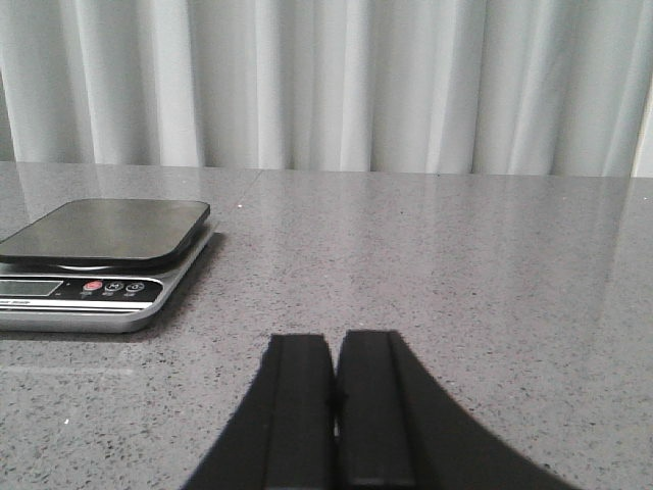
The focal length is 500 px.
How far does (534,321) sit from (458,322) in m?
0.054

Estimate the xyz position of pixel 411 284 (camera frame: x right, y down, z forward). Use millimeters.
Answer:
(72, 42, 408)

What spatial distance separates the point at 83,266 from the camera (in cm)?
36.3

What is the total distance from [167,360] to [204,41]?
58.4cm

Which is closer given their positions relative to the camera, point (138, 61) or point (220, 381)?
point (220, 381)

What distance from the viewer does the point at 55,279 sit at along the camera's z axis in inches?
14.04

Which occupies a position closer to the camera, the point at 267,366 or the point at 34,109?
the point at 267,366

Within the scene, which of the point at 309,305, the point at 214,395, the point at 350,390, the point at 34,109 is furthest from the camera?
the point at 34,109

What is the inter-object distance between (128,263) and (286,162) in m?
0.469

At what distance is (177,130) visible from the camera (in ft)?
2.600

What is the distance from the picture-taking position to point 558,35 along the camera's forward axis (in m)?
0.707

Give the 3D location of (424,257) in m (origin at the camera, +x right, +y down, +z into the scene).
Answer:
(0.093, 0.023, 0.460)

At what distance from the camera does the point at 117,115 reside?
0.793 meters

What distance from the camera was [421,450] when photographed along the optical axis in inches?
2.80

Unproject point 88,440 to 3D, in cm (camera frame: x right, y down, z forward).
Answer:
(-11.2, 9.9, 24.2)

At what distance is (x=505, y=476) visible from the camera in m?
0.065

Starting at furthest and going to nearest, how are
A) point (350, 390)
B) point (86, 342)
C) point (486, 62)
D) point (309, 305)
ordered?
point (486, 62) → point (309, 305) → point (86, 342) → point (350, 390)

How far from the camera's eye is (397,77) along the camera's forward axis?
2.474ft

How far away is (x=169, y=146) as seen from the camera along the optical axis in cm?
80.6

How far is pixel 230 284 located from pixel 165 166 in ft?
1.489

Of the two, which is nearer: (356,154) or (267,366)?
(267,366)

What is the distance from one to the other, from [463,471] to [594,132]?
82.3 cm

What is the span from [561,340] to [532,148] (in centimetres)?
51.1
